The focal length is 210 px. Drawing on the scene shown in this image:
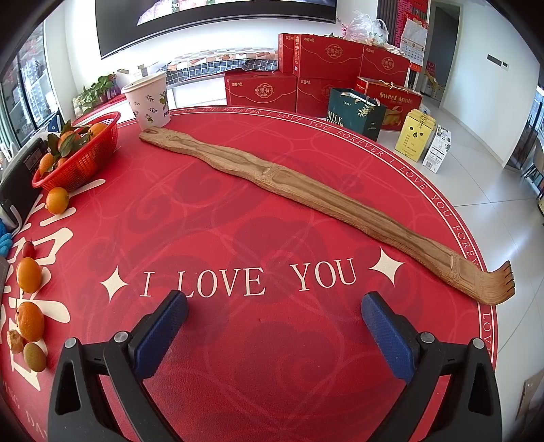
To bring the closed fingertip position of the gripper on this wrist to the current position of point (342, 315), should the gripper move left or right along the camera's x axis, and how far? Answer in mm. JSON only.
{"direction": "right", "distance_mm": 37}

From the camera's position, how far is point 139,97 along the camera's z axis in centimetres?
19.8

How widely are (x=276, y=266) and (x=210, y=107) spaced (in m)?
0.299

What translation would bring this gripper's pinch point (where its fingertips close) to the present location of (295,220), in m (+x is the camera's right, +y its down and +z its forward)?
(0.014, -0.045, 0.017)

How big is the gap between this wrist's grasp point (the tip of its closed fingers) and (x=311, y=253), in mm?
32

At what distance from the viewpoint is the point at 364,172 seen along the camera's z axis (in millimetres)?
183

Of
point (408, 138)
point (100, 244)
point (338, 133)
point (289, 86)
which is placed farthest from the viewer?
point (289, 86)

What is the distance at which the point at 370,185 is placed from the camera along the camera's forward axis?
172 millimetres

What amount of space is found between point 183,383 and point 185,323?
0.035 metres

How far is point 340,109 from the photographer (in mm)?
943

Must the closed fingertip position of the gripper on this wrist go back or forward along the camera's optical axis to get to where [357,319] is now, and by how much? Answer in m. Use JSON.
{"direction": "back", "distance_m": 0.024}

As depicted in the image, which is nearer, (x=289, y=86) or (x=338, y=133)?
(x=338, y=133)

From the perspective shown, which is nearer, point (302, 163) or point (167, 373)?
point (167, 373)

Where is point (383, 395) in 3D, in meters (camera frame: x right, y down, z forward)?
(0.059, 0.088, 0.077)

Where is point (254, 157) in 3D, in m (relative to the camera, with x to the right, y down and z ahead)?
(-0.018, -0.066, 0.178)

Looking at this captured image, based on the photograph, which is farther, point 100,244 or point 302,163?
point 302,163

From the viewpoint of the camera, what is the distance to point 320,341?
0.099m

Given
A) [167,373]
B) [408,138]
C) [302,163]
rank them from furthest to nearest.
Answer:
[408,138], [302,163], [167,373]

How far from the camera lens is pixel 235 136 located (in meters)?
0.220

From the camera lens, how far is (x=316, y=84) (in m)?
0.983

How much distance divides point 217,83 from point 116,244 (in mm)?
1424

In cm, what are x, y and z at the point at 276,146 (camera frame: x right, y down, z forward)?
(0.2, -9.0, 20.6)

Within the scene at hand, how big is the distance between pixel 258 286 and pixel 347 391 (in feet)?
0.260

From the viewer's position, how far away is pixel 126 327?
97 mm

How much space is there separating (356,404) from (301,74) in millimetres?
1308

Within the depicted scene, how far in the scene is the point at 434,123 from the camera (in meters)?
0.825

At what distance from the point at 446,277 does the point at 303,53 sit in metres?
1.233
